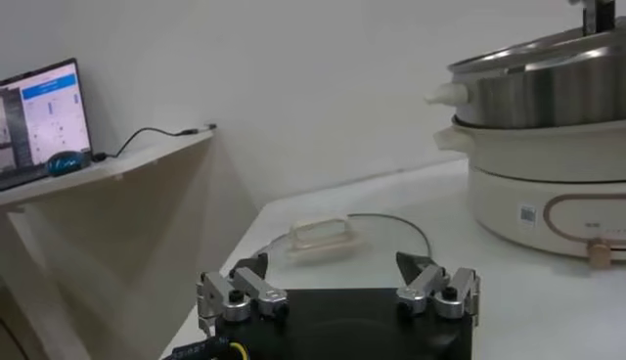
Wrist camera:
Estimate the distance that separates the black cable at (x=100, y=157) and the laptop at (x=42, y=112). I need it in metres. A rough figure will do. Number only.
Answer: 0.23
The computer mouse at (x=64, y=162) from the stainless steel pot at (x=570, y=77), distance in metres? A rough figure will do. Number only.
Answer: 0.71
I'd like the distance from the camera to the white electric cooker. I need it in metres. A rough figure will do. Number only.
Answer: 0.30
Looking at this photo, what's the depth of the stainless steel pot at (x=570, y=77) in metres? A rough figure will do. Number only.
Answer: 0.27
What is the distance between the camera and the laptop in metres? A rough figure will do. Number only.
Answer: 0.77
